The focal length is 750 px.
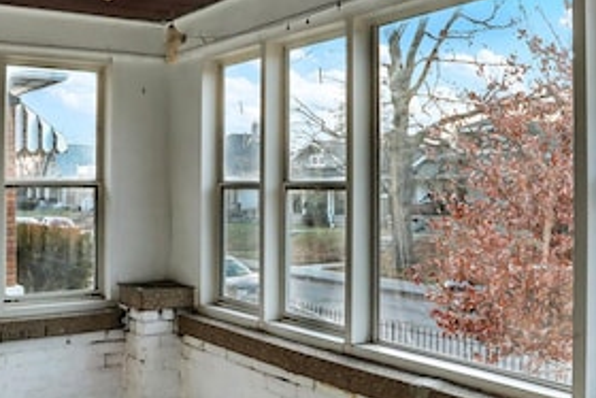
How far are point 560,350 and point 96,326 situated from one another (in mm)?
2963

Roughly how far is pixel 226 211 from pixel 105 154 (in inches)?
37.2

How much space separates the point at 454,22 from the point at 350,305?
136 centimetres

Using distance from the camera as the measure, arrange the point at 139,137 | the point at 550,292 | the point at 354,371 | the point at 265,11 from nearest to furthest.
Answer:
the point at 550,292 < the point at 354,371 < the point at 265,11 < the point at 139,137

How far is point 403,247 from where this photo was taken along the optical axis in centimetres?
353

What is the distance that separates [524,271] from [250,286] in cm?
193

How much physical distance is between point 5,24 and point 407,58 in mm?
2536

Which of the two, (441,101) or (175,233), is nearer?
(441,101)

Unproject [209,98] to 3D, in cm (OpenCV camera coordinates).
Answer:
(-58, -64, 483)

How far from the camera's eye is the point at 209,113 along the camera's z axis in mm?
4820

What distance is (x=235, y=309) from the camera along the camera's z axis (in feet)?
15.2

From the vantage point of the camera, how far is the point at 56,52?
469cm

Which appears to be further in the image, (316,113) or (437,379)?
(316,113)

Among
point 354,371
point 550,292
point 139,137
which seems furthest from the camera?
point 139,137

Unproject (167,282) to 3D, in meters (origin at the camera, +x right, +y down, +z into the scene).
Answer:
(-0.91, 0.57, 5.10)

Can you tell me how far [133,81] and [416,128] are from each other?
7.59 feet

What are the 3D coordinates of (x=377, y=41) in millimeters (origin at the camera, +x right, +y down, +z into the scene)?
(365, -746, 3675)

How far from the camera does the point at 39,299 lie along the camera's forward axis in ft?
15.5

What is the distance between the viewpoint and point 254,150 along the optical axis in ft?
14.7

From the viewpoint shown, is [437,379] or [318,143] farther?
[318,143]

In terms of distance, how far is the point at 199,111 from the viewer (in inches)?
190

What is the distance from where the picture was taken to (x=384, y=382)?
3.34 meters

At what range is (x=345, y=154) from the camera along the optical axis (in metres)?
3.76
